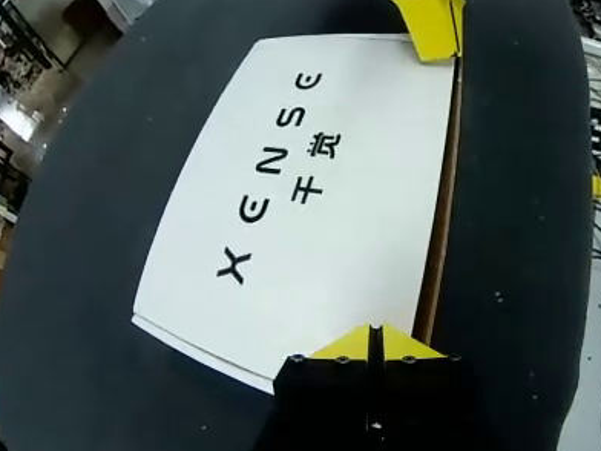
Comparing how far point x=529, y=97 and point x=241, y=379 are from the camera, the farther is point x=529, y=97.
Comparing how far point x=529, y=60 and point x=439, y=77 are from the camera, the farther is point x=529, y=60.
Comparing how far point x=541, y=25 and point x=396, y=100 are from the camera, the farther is point x=541, y=25.
